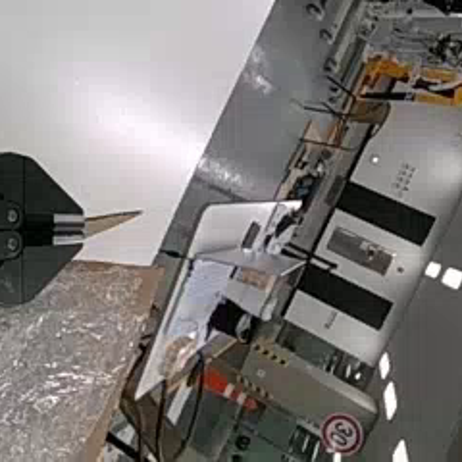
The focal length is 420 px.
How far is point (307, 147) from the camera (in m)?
4.972
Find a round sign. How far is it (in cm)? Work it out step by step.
Pixel: (341, 430)
Opposite edges: (322, 435), (362, 435)
Span in pixels = 362 - 322 = 40 px
Actual span ≈ 44.5 cm
Distance from the camera = focal length × actual span / span in pixels = 420 × 44.5 / 40 = 467.2 cm
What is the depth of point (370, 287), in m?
10.487
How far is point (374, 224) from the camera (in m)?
10.470
